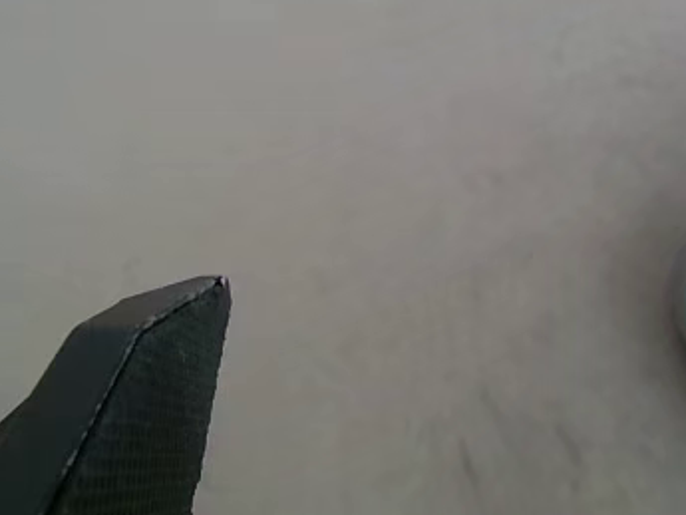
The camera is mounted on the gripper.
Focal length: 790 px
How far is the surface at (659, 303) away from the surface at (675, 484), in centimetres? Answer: about 4.6 cm
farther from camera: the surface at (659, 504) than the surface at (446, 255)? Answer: no
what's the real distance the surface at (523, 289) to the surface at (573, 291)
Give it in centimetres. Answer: about 1.2 cm
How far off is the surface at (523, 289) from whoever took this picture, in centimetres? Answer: about 18.0 cm
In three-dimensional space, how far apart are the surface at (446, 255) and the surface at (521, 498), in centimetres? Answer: about 6.2 cm
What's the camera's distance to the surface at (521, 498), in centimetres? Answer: about 14.6 cm
